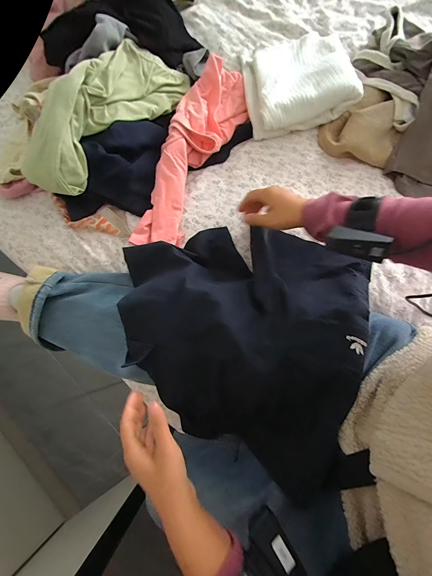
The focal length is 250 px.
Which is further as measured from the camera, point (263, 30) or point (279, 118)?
point (263, 30)

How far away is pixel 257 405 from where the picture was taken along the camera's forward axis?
373 mm

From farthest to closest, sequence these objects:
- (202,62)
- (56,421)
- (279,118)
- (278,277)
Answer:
(56,421)
(202,62)
(279,118)
(278,277)

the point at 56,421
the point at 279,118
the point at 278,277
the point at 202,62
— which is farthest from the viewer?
the point at 56,421

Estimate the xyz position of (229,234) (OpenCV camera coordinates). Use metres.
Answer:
(0.028, -0.107, 0.509)

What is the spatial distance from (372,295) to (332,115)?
38.4cm

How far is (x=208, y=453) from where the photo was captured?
0.442 m

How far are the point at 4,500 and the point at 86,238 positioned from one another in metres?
0.797

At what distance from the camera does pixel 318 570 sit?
1.026ft

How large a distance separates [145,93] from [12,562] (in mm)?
1151

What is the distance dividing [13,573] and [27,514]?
12.8 cm

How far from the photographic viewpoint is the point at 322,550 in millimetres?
321

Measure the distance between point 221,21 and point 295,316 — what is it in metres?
0.739

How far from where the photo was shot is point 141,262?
450 millimetres

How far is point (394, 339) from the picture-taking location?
1.216 ft

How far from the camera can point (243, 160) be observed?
0.552 meters

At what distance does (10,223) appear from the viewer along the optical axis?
530 millimetres

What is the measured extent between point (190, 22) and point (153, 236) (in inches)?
22.55

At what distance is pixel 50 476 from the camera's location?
2.731 ft

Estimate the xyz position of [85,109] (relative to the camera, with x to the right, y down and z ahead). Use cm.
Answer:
(-23.9, -32.6, 46.4)

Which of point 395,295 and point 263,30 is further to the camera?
point 263,30

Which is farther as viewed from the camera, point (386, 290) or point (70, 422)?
point (70, 422)

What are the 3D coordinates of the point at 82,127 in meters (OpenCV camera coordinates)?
(-0.249, -0.299, 0.472)
